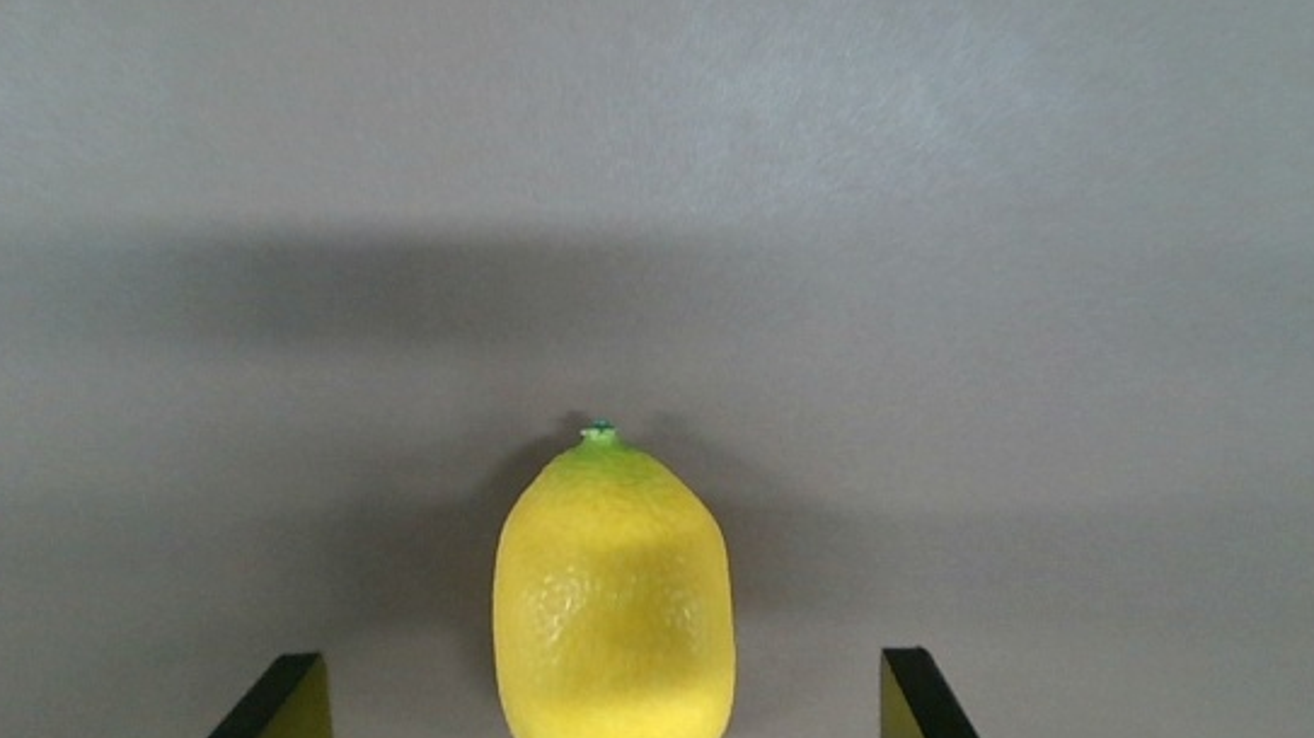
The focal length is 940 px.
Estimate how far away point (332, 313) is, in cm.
24.9
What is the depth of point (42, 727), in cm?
26.7
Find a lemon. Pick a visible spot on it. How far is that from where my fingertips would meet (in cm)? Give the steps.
Where the fingertips would meet: pixel (607, 664), depth ≈ 16.4 cm
Lemon: pixel (611, 603), depth ≈ 20.6 cm
Forward = object depth − fingertip depth = 20.6 − 16.4 = 4.2 cm
Right of the fingertips ≈ -0.2 cm
Down from the fingertips ≈ 0.2 cm
Distance = √(forward² + right² + down²) = √(4.2² + (-0.2)² + 0.2²) = 4.2 cm
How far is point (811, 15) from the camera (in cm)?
23.9
